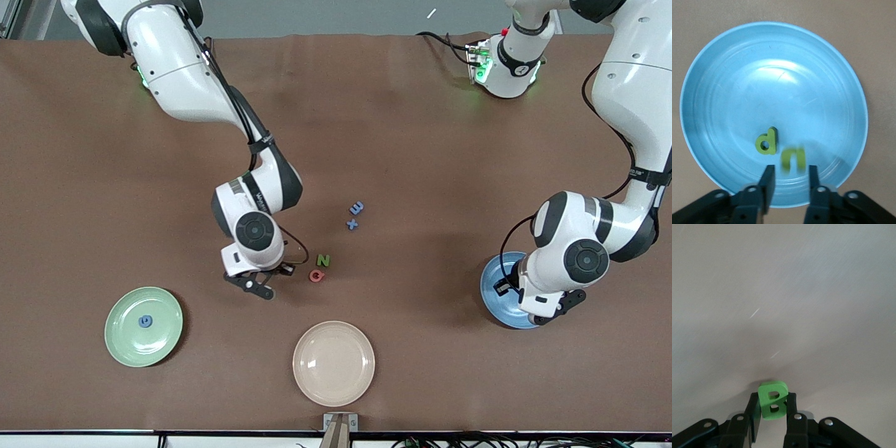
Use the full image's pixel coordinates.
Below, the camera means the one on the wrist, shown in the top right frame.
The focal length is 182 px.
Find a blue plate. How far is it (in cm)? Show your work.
Location: (744, 84)
Edge pixels: (683, 82), (864, 144)
Span in pixels = sqrt((864 - 683)**2 + (144 - 82)**2) = 191 px
Real span ~ 19.5 cm
Distance = focal length * real span / span in pixels = 182 * 19.5 / 191 = 18.6 cm
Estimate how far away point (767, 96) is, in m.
0.201
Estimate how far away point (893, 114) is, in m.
0.197
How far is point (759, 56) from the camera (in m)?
0.188
